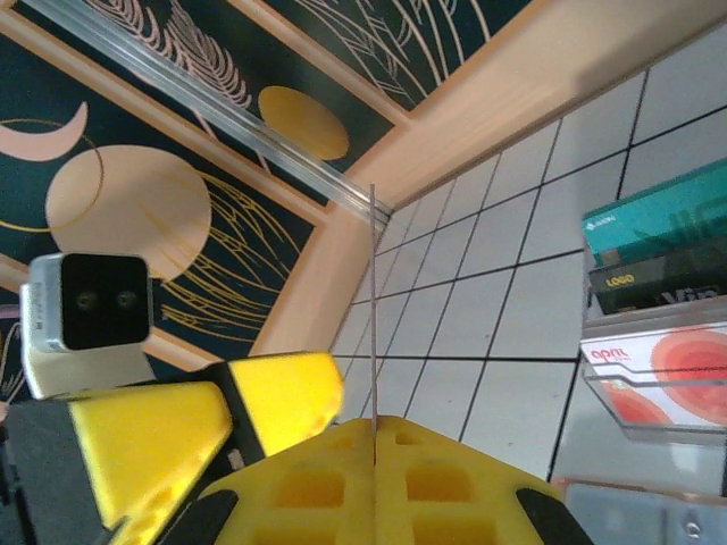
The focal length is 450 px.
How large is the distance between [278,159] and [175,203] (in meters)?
0.211

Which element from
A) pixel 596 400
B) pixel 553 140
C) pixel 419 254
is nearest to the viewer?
pixel 596 400

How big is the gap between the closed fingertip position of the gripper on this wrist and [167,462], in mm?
61

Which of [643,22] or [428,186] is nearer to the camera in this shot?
[643,22]

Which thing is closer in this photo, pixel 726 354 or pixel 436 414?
pixel 726 354

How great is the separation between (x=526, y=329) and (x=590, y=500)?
0.504 feet

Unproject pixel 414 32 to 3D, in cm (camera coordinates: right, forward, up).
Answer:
(6.2, 54.0, 29.7)

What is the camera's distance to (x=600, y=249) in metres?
0.278

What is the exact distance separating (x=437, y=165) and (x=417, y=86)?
153 millimetres

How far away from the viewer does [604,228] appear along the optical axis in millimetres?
272

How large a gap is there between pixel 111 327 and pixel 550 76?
0.518 metres

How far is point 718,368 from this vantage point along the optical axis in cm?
20.5

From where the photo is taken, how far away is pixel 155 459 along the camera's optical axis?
0.381 ft

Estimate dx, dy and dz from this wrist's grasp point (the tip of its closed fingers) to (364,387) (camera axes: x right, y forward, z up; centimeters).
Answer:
(-0.1, 50.3, -11.2)

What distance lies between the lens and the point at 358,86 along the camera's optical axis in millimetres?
663

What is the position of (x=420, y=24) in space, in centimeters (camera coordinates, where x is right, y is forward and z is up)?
(6.8, 52.7, 29.9)

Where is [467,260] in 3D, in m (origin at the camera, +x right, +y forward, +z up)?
(0.123, 0.532, 0.020)

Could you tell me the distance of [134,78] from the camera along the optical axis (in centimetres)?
78.8

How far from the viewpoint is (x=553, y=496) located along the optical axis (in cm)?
6.1

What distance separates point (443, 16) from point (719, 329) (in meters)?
0.451

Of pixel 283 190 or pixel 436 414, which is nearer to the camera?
pixel 436 414

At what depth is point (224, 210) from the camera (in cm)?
82.5

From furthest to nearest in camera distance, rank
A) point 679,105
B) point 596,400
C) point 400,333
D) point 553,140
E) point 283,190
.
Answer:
point 283,190, point 400,333, point 553,140, point 679,105, point 596,400

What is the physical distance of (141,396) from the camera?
0.122 m

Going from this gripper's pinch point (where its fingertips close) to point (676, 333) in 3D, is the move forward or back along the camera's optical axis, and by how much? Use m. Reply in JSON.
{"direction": "forward", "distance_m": 0.118}

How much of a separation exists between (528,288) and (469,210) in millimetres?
207

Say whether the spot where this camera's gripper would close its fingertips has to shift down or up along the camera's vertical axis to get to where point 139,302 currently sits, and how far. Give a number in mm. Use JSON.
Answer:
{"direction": "up", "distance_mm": 23}
